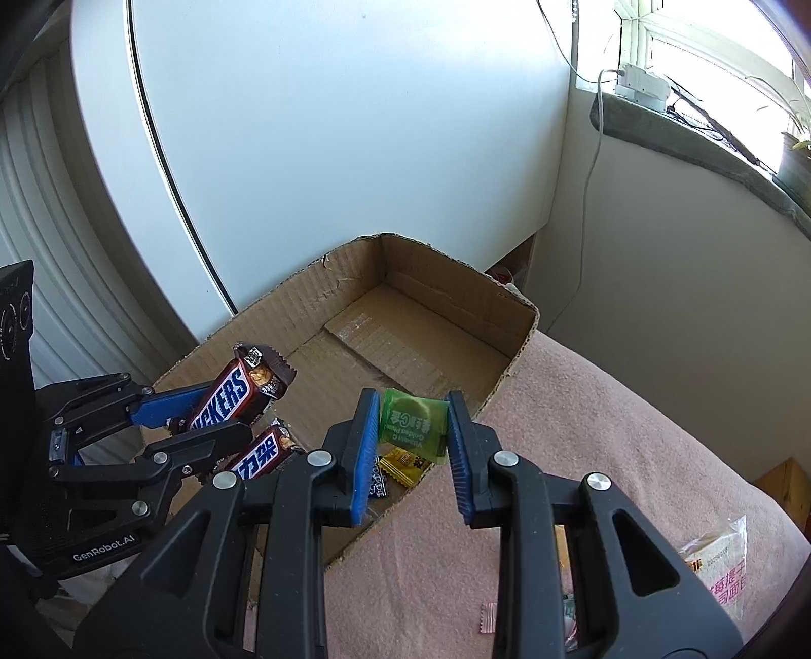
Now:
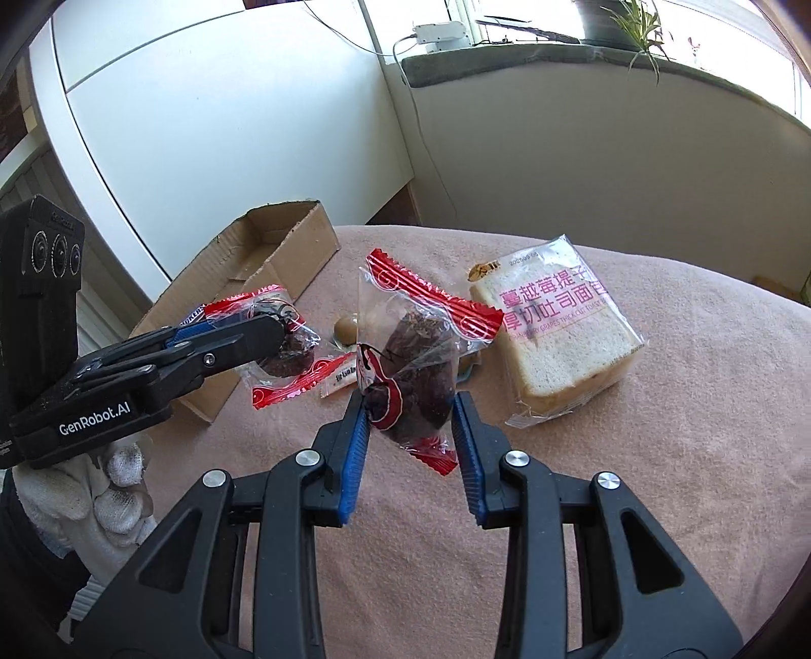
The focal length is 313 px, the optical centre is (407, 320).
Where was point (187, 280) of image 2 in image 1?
[260, 316]
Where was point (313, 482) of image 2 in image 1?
on the gripper
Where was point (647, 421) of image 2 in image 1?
out of view
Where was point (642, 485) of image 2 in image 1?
out of view
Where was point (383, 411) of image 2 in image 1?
moved
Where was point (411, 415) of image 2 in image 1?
moved
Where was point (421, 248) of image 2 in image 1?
[626, 430]
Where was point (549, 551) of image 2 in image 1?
on the gripper
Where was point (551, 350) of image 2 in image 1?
out of view
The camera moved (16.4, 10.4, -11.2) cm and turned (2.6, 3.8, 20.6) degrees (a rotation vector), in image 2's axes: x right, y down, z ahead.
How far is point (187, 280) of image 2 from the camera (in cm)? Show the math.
In image 1: (260, 316)
Lens distortion: too large to triangulate
Depth ≈ 33.1 cm
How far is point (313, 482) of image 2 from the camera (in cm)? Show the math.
In image 1: it moves with the camera, so can't triangulate
Depth ≈ 7.1 cm
